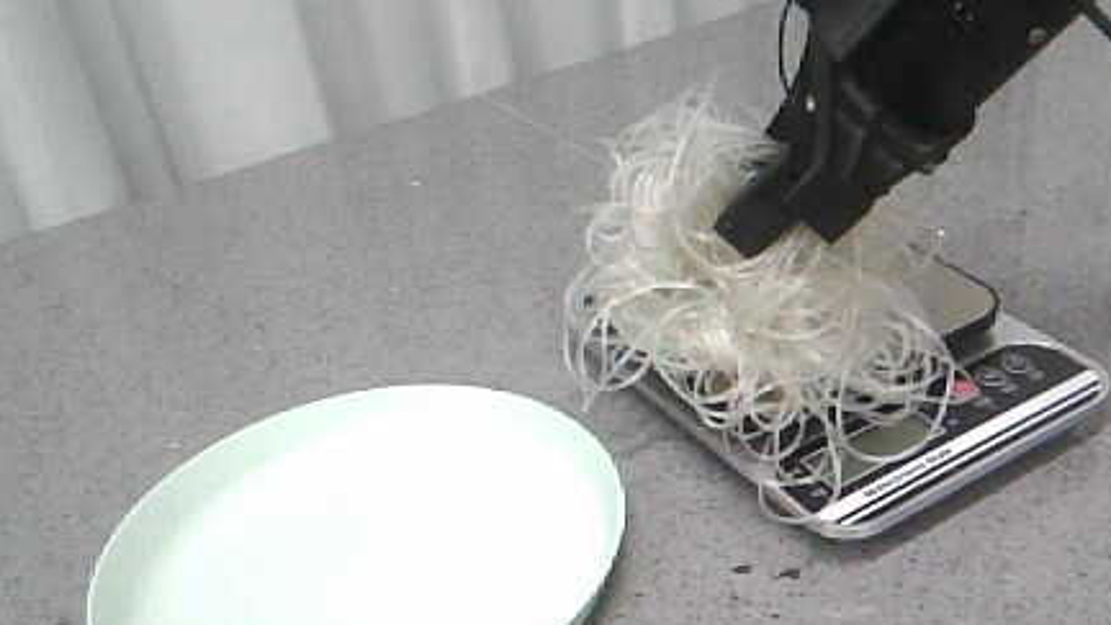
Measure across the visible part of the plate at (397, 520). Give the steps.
Real size ≈ 18.0 cm
Opposite edges: (88, 614), (622, 505)
Size in the image = √((622 − 88)² + (614 − 505)²) = 545 px
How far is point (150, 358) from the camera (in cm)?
58.9
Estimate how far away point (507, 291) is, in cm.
62.0
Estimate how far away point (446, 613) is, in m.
0.43
